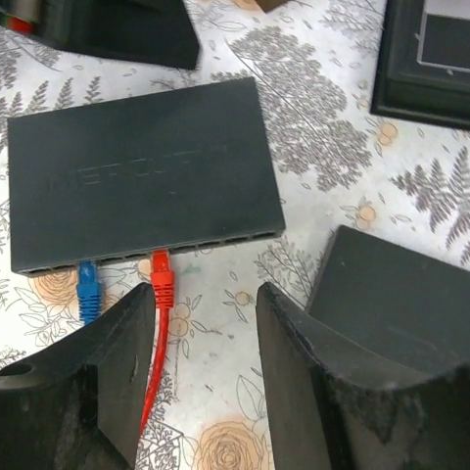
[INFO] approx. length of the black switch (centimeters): 15.7
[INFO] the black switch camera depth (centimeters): 25.0
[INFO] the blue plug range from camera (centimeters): 24.3
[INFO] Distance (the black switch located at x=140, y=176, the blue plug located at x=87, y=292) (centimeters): 7.4
